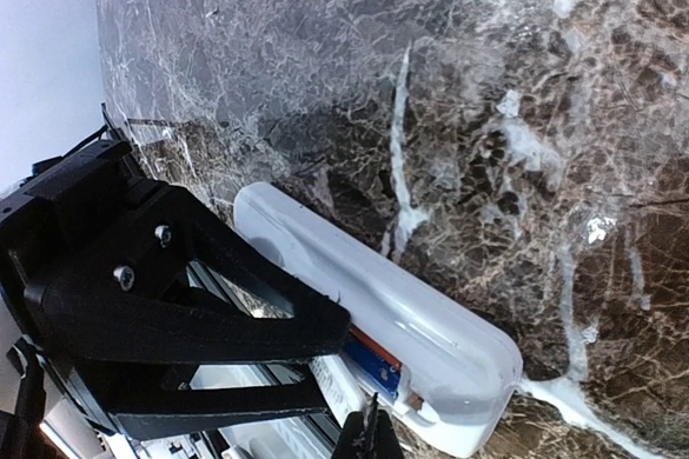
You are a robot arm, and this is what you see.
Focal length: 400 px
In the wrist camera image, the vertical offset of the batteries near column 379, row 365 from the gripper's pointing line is 5 millimetres up.
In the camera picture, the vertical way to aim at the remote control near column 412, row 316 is up.
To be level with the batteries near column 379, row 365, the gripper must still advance 17 millimetres.
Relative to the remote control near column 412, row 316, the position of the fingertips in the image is lower.
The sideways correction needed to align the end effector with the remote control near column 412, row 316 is 12 millimetres right.
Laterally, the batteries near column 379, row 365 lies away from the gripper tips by 3 millimetres right.
